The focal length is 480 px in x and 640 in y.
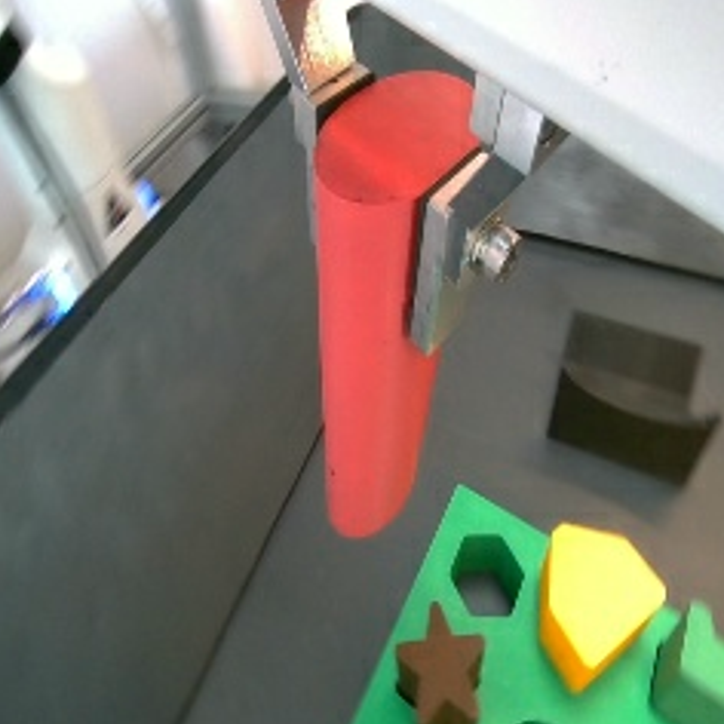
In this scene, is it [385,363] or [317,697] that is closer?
[385,363]

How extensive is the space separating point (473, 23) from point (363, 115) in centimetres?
5.4

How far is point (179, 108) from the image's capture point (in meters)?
0.96

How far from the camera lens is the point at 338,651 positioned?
38.7 cm

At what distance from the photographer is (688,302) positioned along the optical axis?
542mm

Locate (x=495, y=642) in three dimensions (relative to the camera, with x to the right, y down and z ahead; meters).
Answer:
(0.092, 0.146, 0.330)

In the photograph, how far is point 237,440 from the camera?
1.442ft

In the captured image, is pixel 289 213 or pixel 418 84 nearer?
pixel 418 84

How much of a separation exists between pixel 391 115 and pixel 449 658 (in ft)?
0.78

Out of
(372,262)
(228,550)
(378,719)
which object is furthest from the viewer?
(228,550)

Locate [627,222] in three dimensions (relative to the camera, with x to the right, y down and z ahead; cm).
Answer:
(31.8, -12.6, 57.8)

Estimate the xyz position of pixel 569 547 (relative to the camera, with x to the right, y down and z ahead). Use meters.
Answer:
(0.133, 0.089, 0.308)

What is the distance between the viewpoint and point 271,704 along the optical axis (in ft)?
1.22

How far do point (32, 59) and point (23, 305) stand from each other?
268 mm

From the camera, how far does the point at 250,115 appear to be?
529mm

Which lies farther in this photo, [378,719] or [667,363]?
[667,363]

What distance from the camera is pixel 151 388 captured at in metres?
0.40

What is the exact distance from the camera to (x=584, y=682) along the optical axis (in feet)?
0.95

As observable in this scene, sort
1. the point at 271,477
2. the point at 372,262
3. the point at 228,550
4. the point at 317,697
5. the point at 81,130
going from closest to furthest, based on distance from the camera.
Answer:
the point at 372,262
the point at 317,697
the point at 228,550
the point at 271,477
the point at 81,130

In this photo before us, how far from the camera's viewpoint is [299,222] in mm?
526

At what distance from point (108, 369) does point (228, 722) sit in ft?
0.76

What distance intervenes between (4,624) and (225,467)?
175 millimetres

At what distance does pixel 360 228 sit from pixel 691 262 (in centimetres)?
57.9
